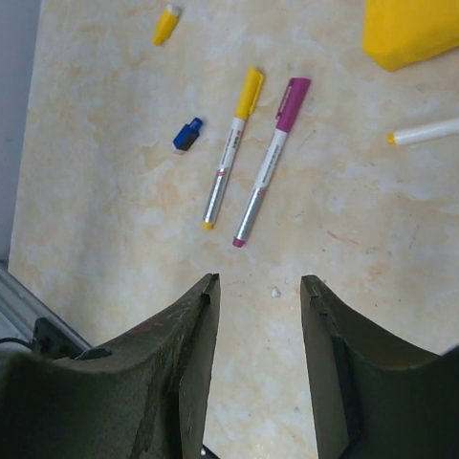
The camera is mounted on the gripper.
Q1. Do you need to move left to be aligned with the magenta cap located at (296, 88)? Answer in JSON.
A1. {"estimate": false}

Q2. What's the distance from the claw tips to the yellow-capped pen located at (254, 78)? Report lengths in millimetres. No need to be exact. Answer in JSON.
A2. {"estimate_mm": 208}

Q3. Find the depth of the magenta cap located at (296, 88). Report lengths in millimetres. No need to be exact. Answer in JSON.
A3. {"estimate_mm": 275}

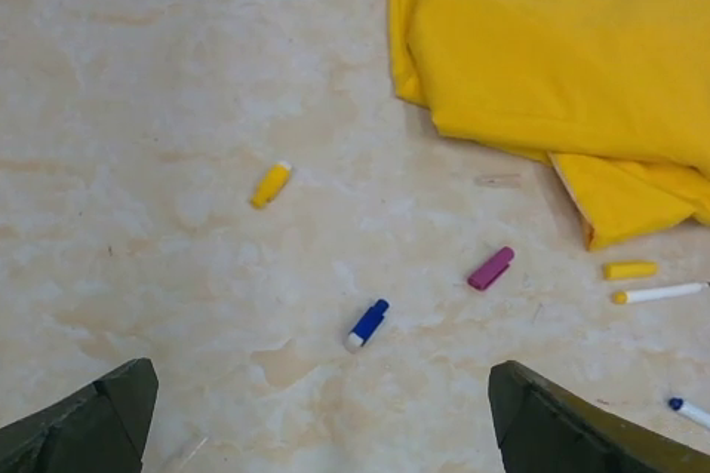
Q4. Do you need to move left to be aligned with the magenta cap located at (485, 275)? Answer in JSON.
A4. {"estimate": false}

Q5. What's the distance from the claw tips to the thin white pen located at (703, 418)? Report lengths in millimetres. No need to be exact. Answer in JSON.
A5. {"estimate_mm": 365}

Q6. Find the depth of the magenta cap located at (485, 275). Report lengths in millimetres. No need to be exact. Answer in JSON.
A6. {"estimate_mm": 406}

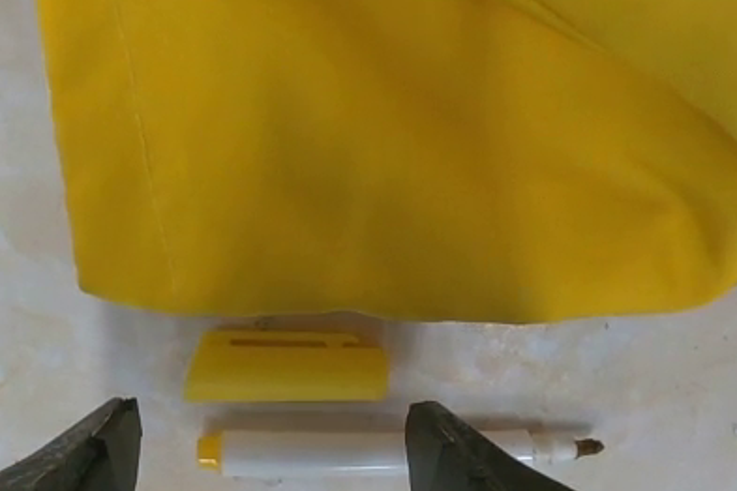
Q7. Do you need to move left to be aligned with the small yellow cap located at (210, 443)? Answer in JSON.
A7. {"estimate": true}

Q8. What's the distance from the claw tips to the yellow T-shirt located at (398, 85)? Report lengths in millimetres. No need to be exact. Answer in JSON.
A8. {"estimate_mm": 70}

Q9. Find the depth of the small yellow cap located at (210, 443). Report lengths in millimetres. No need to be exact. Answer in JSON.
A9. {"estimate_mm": 161}

